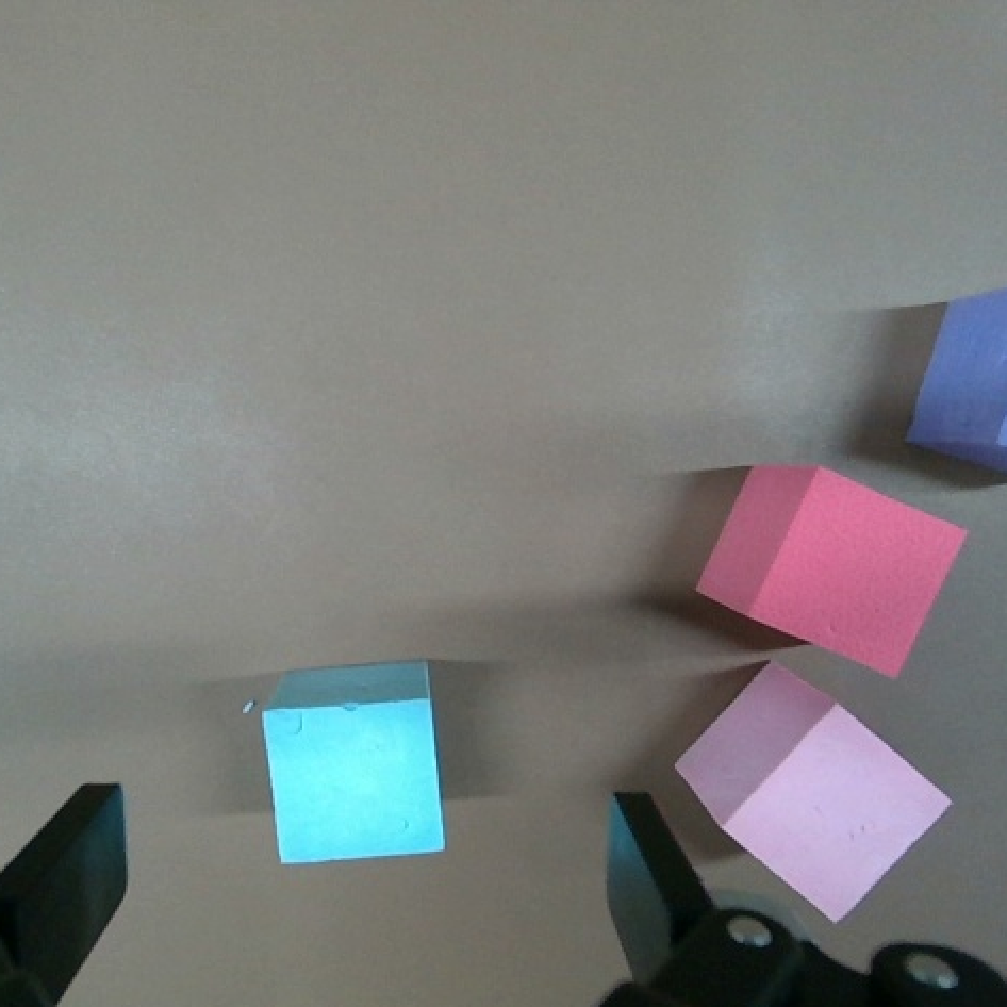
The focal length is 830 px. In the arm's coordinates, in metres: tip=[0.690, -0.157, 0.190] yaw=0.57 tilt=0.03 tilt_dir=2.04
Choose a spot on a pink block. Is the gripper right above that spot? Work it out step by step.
Pink block: at (831, 563)
Going straight down, the gripper lands at: (395, 639)
Error right in the picture ≈ 0.159 m
Error up in the picture ≈ 0.036 m
Picture right, in the arm's axes = (cos(yaw), sin(yaw)) = (cos(0.57), sin(0.57)) = (0.842, 0.540)
Picture up, in the arm's axes = (-sin(yaw), cos(yaw)) = (-0.540, 0.842)
Move = error right × picture right + error up × picture up = 0.159 × (0.842, 0.540) + 0.036 × (-0.540, 0.842) = (0.114, 0.116) m
Goal = tip + move = (0.690, -0.157) + (0.114, 0.116) = (0.804, -0.041) m
Length of the move = √(0.114² + 0.116²) = 0.163 m
Lined up (within 0.02 m)? 0.163 ≥ 0.02, so no
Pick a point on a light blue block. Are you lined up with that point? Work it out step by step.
Light blue block: at (350, 729)
Going straight down, the gripper lands at: (395, 639)
Error right in the picture ≈ -0.015 m
Error up in the picture ≈ -0.021 m
Picture right, in the arm's axes = (cos(yaw), sin(yaw)) = (cos(0.57), sin(0.57)) = (0.842, 0.540)
Picture up, in the arm's axes = (-sin(yaw), cos(yaw)) = (-0.540, 0.842)
Move = error right × picture right + error up × picture up = -0.015 × (0.842, 0.540) + (-0.021) × (-0.540, 0.842) = (-0.001, -0.026) m
Goal = tip + move = (0.690, -0.157) + (-0.001, -0.026) = (0.689, -0.183) m
Length of the move = √((-0.001)² + (-0.026)²) = 0.026 m
Lined up (within 0.02 m)? 0.026 ≥ 0.02, so no
